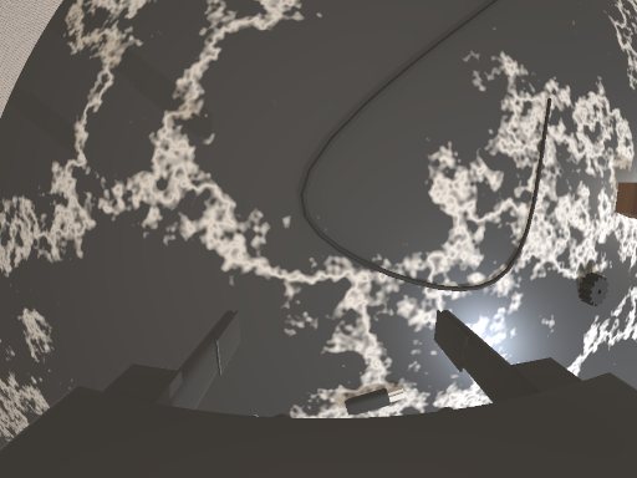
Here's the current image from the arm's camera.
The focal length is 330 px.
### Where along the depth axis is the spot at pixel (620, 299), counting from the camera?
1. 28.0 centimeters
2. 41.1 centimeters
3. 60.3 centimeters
1. 28.0 centimeters

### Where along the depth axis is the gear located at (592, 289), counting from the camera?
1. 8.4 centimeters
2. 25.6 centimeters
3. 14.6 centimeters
2. 25.6 centimeters

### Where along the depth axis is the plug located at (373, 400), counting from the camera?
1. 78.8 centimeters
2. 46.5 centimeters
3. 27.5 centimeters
3. 27.5 centimeters

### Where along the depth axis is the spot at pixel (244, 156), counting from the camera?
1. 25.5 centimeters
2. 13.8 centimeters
1. 25.5 centimeters

